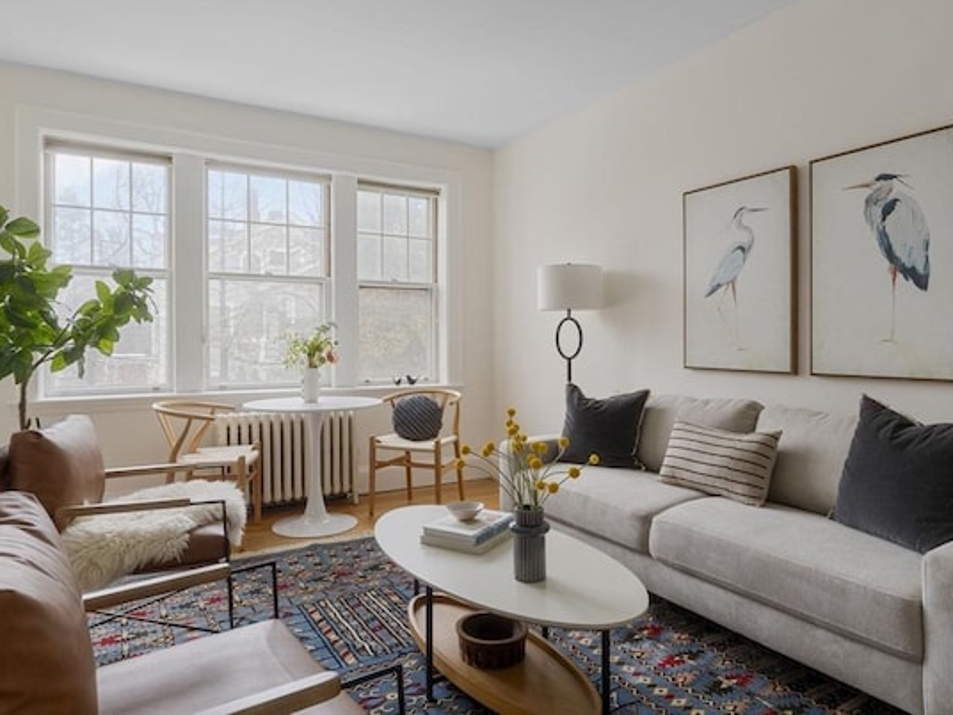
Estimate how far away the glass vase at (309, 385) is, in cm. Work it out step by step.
Opposite edges: (310, 367), (310, 403)
Real size: about 23.0 cm
Size in pixels = 403 - 367 = 36 px
Focal length: about 630 px
Distance from the camera = focal length * real size / size in pixels = 630 * 23.0 / 36 = 402.5 cm
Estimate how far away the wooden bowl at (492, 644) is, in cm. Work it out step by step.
Opposite edges: (456, 630), (528, 630)
Real size: about 22.8 cm
Size in pixels = 528 - 456 = 72 px
Distance from the camera = focal length * real size / size in pixels = 630 * 22.8 / 72 = 199.5 cm
